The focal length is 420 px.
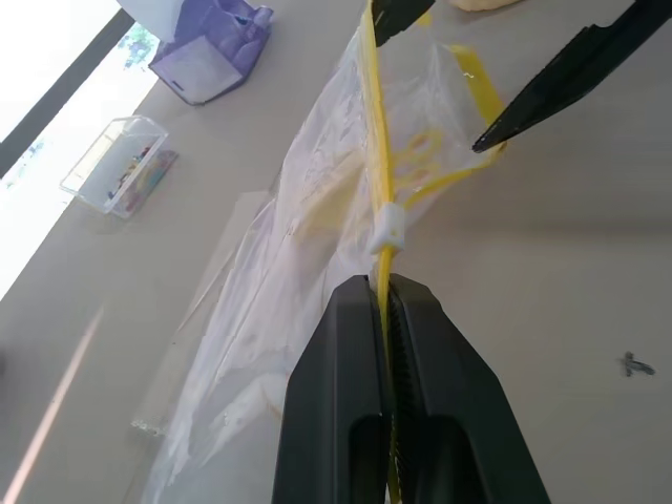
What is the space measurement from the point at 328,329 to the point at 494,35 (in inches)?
9.40

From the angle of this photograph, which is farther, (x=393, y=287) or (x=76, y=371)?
(x=76, y=371)

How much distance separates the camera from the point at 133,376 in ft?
0.854

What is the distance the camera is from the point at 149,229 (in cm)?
36.4

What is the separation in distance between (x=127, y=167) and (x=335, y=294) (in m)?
0.415

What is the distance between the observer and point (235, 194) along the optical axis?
0.308m

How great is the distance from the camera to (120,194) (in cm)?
38.3

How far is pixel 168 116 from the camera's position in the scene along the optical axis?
1.634 ft

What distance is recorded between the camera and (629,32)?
12.2 cm

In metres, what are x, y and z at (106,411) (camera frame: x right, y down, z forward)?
(-0.143, 0.095, 0.257)

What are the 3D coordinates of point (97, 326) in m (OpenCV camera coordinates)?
(-0.186, 0.052, 0.322)

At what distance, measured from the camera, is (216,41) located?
38.5 cm

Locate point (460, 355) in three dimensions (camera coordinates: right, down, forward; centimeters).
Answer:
(2.0, 1.6, 6.7)

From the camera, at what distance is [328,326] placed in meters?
0.075

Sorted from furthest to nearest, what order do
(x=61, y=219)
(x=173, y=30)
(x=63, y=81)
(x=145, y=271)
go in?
(x=63, y=81)
(x=61, y=219)
(x=173, y=30)
(x=145, y=271)

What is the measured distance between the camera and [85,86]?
2.298 ft

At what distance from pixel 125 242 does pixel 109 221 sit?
6.7 centimetres

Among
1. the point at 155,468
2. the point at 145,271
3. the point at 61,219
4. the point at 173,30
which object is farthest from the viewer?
the point at 61,219

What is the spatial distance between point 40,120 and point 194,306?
0.607m

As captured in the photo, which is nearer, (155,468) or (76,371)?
(155,468)

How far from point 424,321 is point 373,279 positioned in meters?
0.019

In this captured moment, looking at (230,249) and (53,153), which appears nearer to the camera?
(230,249)

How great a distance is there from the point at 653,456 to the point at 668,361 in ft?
0.089
